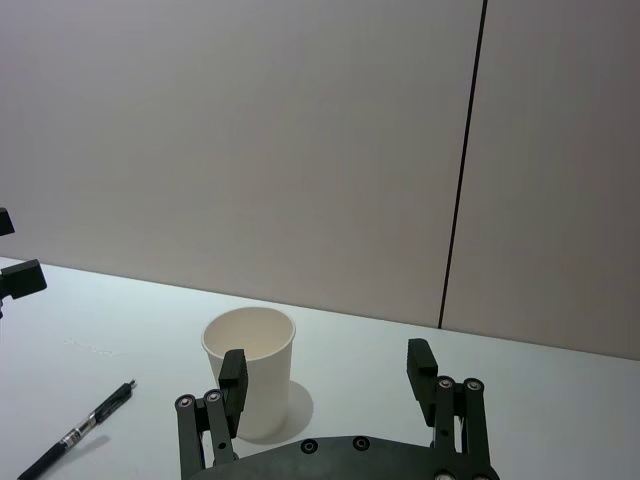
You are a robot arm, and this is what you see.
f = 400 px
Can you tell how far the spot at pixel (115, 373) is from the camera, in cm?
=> Its depth is about 48.1 centimeters.
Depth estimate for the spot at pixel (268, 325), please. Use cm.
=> The camera is 40.3 centimeters from the spot at pixel (268, 325).
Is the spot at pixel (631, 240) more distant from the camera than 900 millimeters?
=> nope
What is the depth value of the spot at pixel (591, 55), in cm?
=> The spot at pixel (591, 55) sits about 38.4 centimeters away.
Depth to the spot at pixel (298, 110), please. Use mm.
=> Roughly 492 millimeters from the viewpoint.
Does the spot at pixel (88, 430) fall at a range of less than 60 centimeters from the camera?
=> yep
